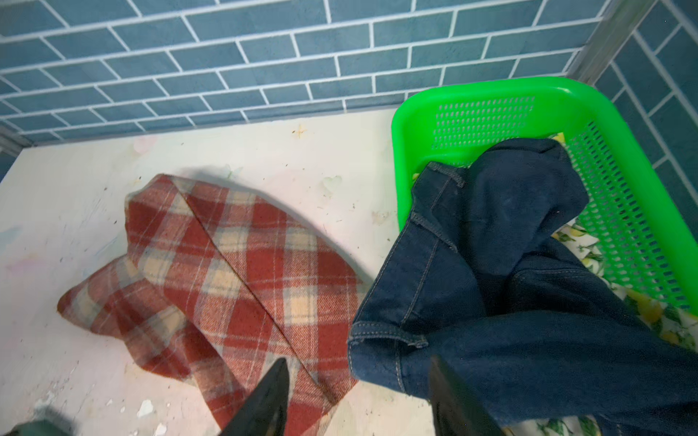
**Question:** I need to know if the green basket at (491, 90) is closer than 30 in to the camera. Write 1 for yes and 0 for no.
**Answer:** 1

**Question:** What depth would a depth sensor at the camera report for point (151, 127)? Round it.
**Answer:** 22 in

**Question:** Tell me how far into the scene the denim skirt at (491, 282) sits, measured from the camera. Round it.
**Answer:** 11 in

**Question:** How much distance separates the camera from point (530, 162)? Round it.
**Answer:** 12 in

**Question:** please estimate depth for point (624, 19)
Round it.
**Answer:** 14 in

**Question:** Would you say point (365, 26) is behind point (299, 149), depth-wise, from the camera's view? Write 1 for yes and 0 for no.
**Answer:** 0

**Question:** Which has the larger depth value, point (401, 57) or point (386, 246)?
**Answer:** point (401, 57)

